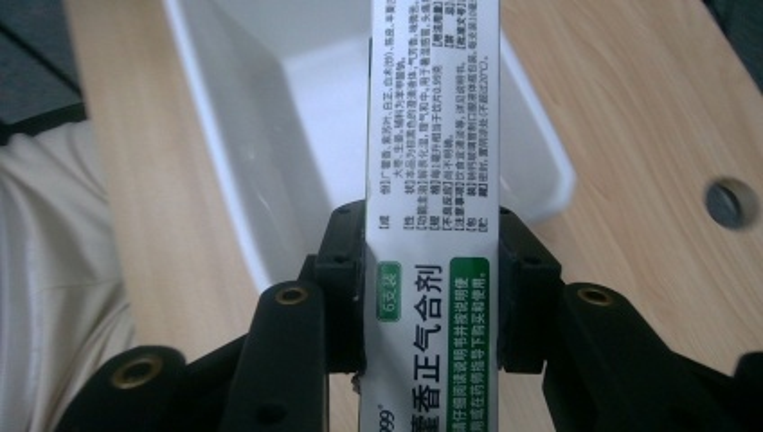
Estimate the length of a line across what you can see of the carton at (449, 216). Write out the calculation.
Actual size ≈ 3.0 cm
Opposite edges: (366, 216), (499, 216)
Size in pixels = 499 - 366 = 133 px
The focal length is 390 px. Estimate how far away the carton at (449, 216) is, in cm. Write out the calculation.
Depth = focal length × actual size / size in pixels = 390 × 3.0 / 133 = 8.8 cm
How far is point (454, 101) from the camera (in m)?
0.089
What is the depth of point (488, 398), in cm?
8.2
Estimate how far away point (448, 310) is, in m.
0.084
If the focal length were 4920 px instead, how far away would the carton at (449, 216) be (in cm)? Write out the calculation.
Depth = focal length × actual size / size in pixels = 4920 × 3.0 / 133 = 111.0 cm
